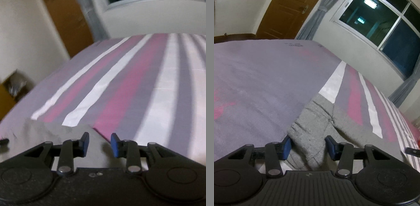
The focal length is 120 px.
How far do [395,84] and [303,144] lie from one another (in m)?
2.128

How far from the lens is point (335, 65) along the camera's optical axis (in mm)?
694

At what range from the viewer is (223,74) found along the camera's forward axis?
175 millimetres

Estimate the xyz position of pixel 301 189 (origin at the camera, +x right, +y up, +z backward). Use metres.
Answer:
(-0.007, -0.041, -0.045)

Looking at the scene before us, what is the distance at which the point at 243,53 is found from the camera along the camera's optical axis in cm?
26.3

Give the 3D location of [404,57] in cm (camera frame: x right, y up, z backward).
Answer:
(151.6, 79.2, -150.9)

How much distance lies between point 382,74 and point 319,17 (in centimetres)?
133.7

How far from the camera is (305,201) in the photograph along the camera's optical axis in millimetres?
37

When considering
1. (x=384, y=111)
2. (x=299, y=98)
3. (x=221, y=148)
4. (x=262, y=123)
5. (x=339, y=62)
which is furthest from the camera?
(x=339, y=62)

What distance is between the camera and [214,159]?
0.082 m

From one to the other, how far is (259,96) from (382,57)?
1.983m

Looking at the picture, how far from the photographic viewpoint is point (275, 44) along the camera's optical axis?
437mm

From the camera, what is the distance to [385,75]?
170.5cm

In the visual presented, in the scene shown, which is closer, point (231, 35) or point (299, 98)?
point (299, 98)

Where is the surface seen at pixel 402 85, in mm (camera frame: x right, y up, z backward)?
(1469, 323, -1620)

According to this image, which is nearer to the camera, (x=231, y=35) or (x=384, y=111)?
(x=384, y=111)

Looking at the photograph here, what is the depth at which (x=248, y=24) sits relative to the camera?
5.226ft

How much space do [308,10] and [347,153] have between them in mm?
2117

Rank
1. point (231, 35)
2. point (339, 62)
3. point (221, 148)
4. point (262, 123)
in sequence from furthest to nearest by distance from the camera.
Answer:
point (231, 35), point (339, 62), point (262, 123), point (221, 148)

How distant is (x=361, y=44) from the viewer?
160.9 centimetres

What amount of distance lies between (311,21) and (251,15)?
1.165m

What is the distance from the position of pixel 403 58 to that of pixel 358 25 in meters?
0.933

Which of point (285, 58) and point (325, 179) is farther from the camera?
point (285, 58)
